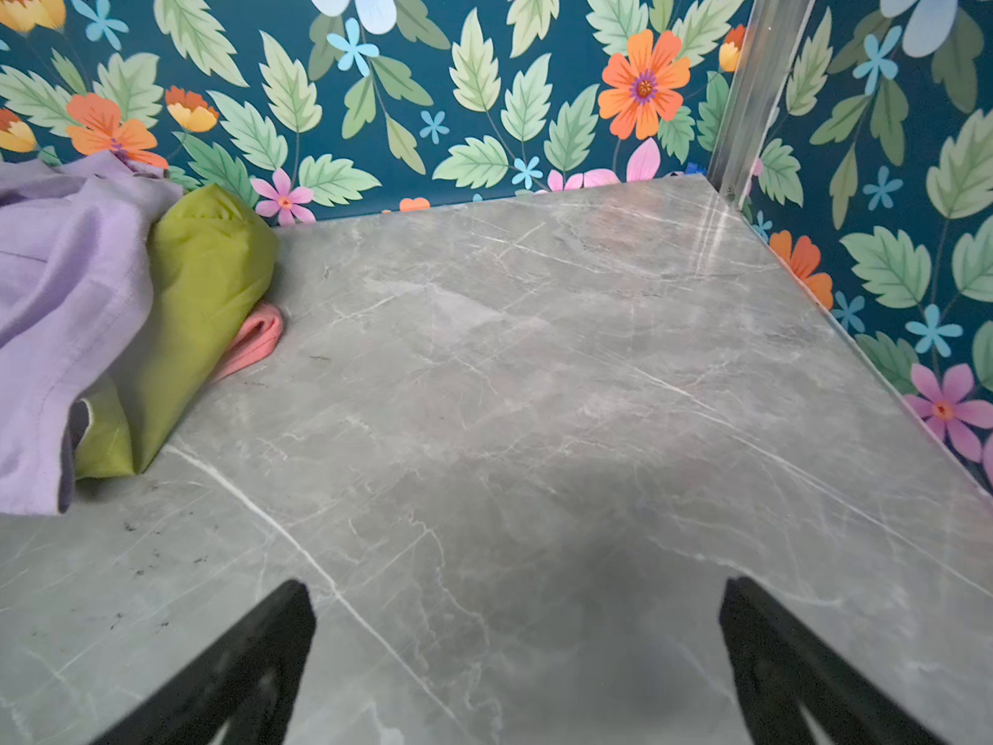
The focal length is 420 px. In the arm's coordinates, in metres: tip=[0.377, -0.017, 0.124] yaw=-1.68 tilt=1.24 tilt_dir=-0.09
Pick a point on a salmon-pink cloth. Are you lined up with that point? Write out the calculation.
Salmon-pink cloth: pixel (257, 337)
Spot straight below the gripper: (530, 686)
Offset right in the image: about -0.192 m
Offset up in the image: about 0.197 m
Image right, in the arm's axes = (cos(yaw), sin(yaw)) = (cos(-1.68), sin(-1.68)) = (-0.109, -0.994)
Image up, in the arm's axes = (-sin(yaw), cos(yaw)) = (0.994, -0.109)
Move = offset right * image right + offset up * image up = -0.192 * (-0.109, -0.994) + 0.197 * (0.994, -0.109) = (0.217, 0.169) m
New position = tip + move = (0.377, -0.017) + (0.217, 0.169) = (0.594, 0.152) m
Length of the move = sqrt(0.217^2 + 0.169^2) = 0.275 m
Lined up (within 0.02 m)? 0.275 >= 0.02, so no
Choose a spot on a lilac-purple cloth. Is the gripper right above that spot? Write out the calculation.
Lilac-purple cloth: pixel (22, 285)
Spot straight below the gripper: (530, 686)
Offset right in the image: about -0.293 m
Offset up in the image: about 0.177 m
Image right, in the arm's axes = (cos(yaw), sin(yaw)) = (cos(-1.68), sin(-1.68)) = (-0.109, -0.994)
Image up, in the arm's axes = (-sin(yaw), cos(yaw)) = (0.994, -0.109)
Move = offset right * image right + offset up * image up = -0.293 * (-0.109, -0.994) + 0.177 * (0.994, -0.109) = (0.208, 0.272) m
New position = tip + move = (0.377, -0.017) + (0.208, 0.272) = (0.585, 0.255) m
Length of the move = sqrt(0.208^2 + 0.272^2) = 0.342 m
Lined up (within 0.02 m)? 0.342 >= 0.02, so no
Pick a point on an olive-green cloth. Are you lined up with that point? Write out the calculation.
Olive-green cloth: pixel (211, 244)
Spot straight below the gripper: (530, 686)
Offset right in the image: about -0.213 m
Offset up in the image: about 0.233 m
Image right, in the arm's axes = (cos(yaw), sin(yaw)) = (cos(-1.68), sin(-1.68)) = (-0.109, -0.994)
Image up, in the arm's axes = (-sin(yaw), cos(yaw)) = (0.994, -0.109)
Move = offset right * image right + offset up * image up = -0.213 * (-0.109, -0.994) + 0.233 * (0.994, -0.109) = (0.255, 0.186) m
New position = tip + move = (0.377, -0.017) + (0.255, 0.186) = (0.632, 0.169) m
Length of the move = sqrt(0.255^2 + 0.186^2) = 0.316 m
Lined up (within 0.02 m)? 0.316 >= 0.02, so no
